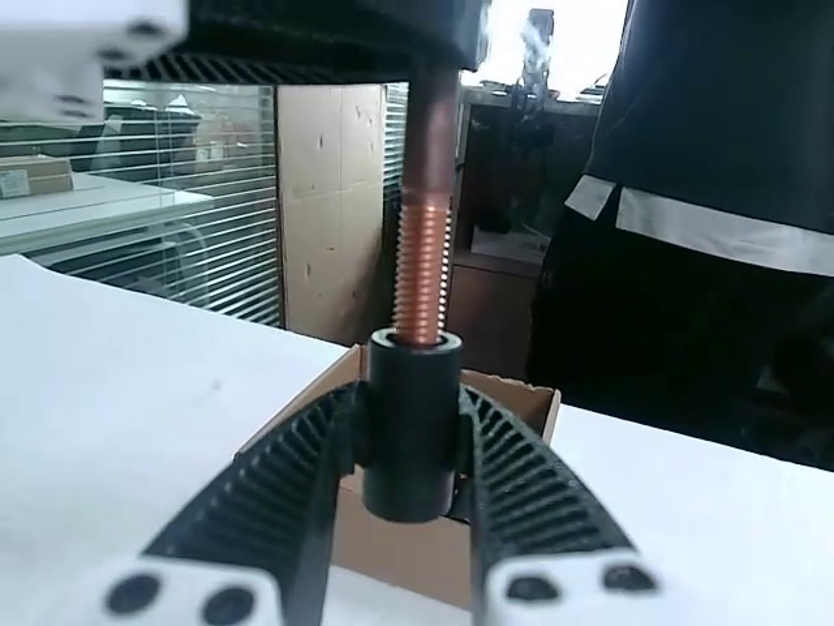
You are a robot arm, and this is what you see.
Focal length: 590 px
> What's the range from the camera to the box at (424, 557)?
283 millimetres
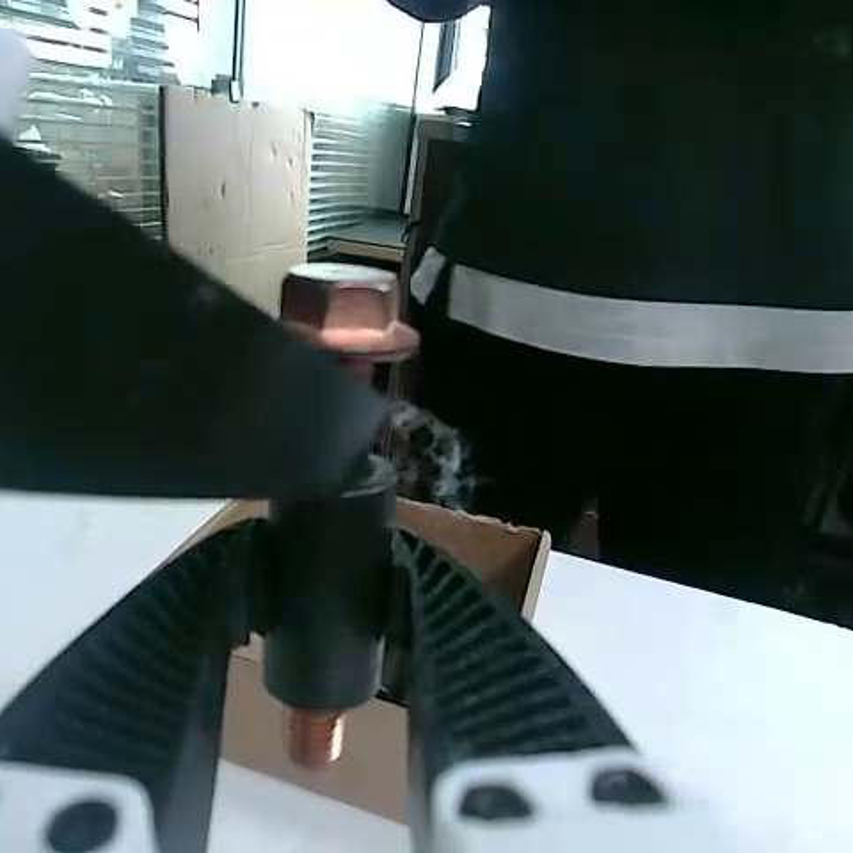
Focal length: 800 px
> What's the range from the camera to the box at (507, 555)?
404 millimetres
